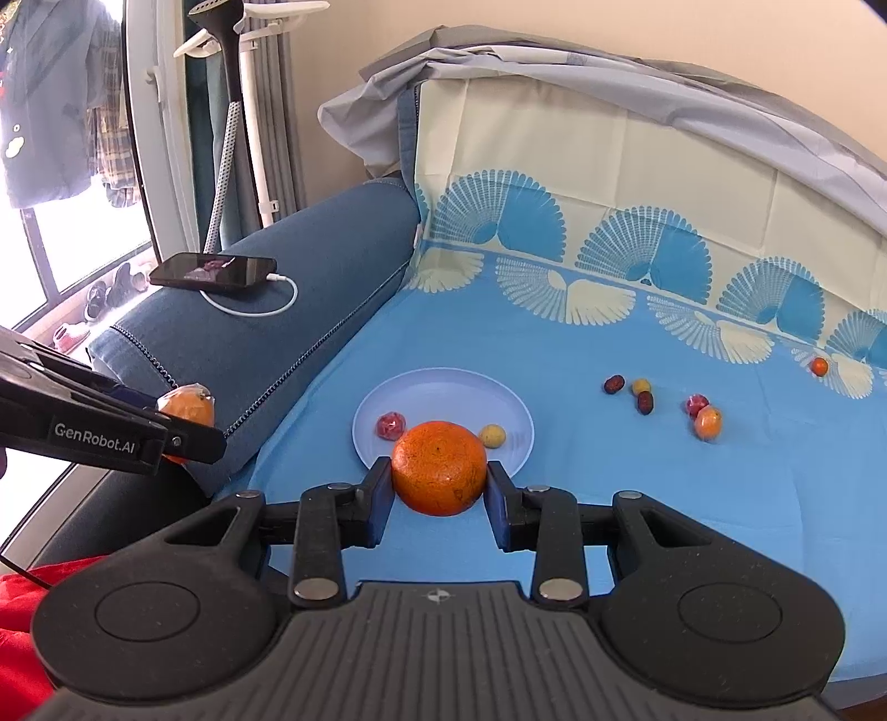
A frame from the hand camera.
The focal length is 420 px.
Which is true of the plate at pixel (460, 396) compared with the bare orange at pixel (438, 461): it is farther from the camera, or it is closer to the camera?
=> Farther.
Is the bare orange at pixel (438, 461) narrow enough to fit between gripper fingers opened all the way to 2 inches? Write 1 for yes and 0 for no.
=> 1
